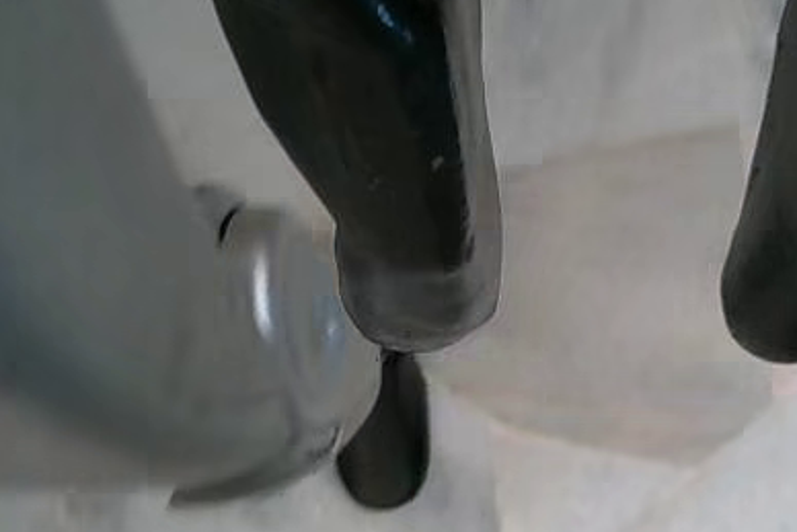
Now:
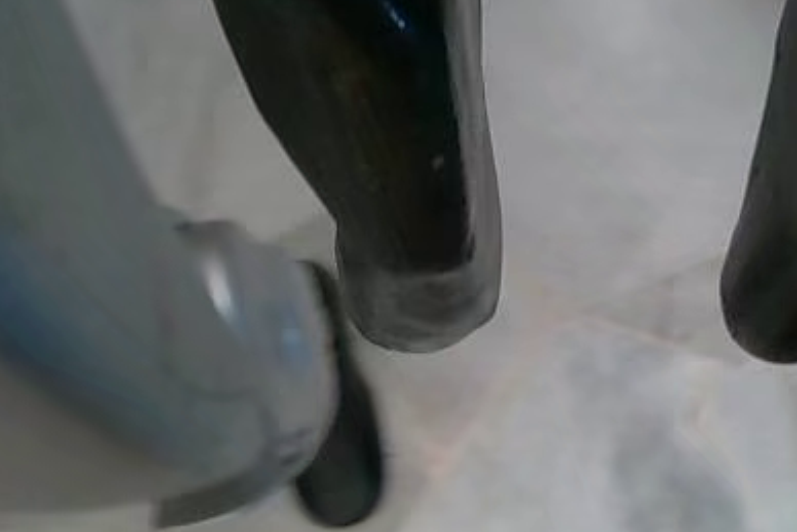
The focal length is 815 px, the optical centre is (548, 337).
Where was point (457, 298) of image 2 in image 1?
on the gripper
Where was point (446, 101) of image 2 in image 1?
on the gripper
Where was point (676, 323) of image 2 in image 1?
out of view
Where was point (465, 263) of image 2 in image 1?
on the gripper
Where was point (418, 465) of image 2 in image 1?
[767, 382]
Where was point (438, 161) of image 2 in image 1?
on the gripper
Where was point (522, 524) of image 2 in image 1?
out of view
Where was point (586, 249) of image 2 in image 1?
out of view
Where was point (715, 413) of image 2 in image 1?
out of view
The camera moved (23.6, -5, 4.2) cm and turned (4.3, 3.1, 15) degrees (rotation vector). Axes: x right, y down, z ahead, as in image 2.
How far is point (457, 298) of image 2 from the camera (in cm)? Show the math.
In image 1: it moves with the camera, so can't triangulate
Depth by eye ≈ 8.5 cm
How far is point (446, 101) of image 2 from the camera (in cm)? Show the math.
In image 1: it moves with the camera, so can't triangulate
Depth by eye ≈ 6.0 cm
